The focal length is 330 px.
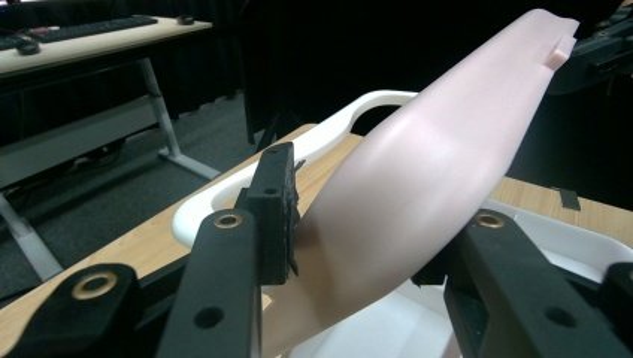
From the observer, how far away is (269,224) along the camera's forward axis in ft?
0.268

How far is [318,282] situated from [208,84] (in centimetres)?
263.1

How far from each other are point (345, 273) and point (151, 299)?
4.4 centimetres

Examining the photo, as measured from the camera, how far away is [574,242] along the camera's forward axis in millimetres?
244

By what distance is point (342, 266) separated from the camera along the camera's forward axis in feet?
0.267

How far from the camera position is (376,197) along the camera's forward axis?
0.245ft

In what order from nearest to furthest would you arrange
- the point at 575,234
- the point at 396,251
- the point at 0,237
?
the point at 396,251 → the point at 575,234 → the point at 0,237

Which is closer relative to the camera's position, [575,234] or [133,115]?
[575,234]

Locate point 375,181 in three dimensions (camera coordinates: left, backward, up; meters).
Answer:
(-0.014, -0.076, 0.000)

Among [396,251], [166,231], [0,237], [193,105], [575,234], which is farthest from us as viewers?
[193,105]

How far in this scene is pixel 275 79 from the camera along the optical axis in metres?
1.470

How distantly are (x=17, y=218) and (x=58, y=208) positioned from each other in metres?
0.255

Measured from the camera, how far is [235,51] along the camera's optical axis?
2561 millimetres

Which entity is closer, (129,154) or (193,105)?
(129,154)

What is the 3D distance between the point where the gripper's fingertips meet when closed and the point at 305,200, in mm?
387

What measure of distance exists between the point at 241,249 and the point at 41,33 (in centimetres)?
158.6

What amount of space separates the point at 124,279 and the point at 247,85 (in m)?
1.442

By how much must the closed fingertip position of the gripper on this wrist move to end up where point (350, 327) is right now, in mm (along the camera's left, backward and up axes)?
(-26, -193, -143)

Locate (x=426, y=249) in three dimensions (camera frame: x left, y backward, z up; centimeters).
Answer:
(-2.4, -7.1, -1.6)

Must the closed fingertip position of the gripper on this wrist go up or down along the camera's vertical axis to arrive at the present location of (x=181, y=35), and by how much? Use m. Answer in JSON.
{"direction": "up", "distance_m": 0.502}

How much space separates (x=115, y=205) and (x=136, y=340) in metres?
1.800

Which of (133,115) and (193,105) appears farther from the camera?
(193,105)

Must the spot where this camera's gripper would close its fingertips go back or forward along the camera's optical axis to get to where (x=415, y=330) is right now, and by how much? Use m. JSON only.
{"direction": "forward", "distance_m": 0.186}

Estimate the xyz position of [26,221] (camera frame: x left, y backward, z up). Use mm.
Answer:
(1306, -1445, -190)

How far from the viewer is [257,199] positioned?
0.267 ft

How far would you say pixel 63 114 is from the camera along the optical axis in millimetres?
1701

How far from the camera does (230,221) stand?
0.079 meters
